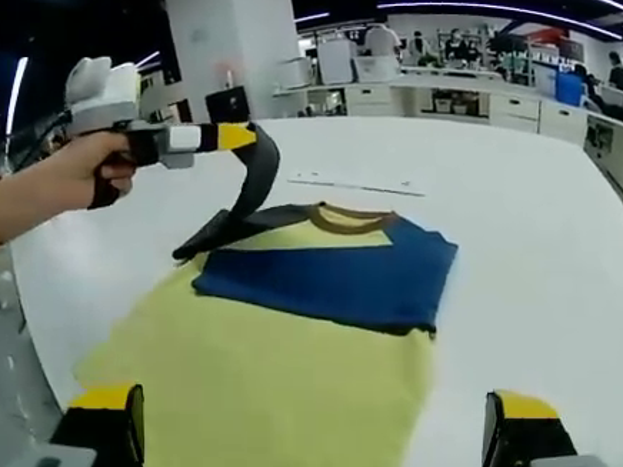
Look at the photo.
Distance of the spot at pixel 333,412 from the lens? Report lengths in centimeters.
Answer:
21.1
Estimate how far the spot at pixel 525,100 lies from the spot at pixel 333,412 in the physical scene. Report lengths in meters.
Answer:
2.339
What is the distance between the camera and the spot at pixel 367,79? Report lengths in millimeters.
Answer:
2175
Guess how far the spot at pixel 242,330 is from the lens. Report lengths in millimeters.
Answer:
300
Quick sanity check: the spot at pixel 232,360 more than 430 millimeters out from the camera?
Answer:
Nope
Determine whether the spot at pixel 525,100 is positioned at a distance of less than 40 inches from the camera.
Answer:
Nope
